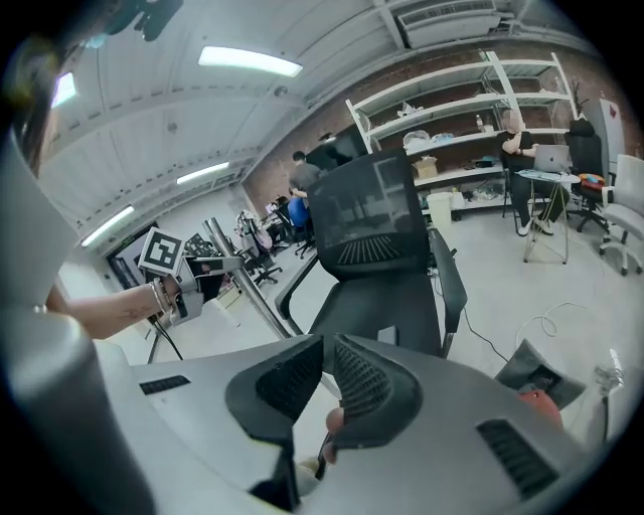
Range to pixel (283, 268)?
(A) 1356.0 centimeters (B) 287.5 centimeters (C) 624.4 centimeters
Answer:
B
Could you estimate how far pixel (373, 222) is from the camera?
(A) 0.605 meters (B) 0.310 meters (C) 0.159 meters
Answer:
A
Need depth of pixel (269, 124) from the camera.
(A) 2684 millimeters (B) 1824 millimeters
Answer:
A
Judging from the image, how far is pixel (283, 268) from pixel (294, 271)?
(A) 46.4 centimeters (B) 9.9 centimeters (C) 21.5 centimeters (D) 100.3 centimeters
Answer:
A
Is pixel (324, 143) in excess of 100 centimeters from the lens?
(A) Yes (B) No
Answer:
A
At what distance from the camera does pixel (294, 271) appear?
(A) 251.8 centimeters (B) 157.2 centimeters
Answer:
A
